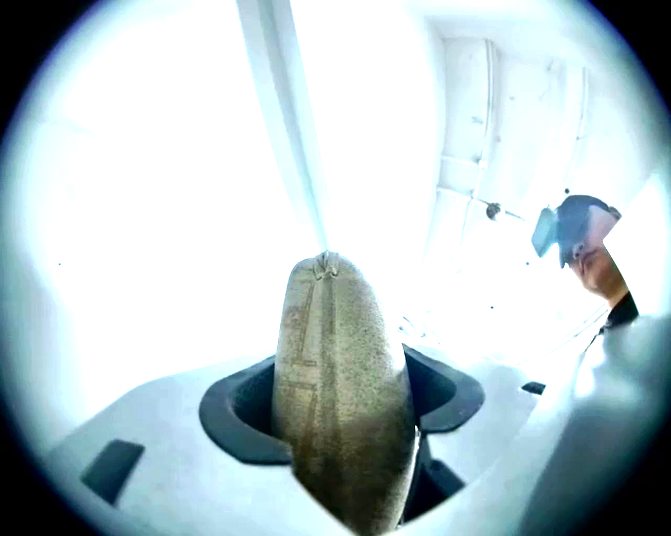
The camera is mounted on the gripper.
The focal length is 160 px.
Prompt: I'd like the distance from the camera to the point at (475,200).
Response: 4.9 feet or so.

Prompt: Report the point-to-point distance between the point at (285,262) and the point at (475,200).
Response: About 7.3 feet apart.

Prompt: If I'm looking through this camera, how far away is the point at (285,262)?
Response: Estimated at 3.3 feet.

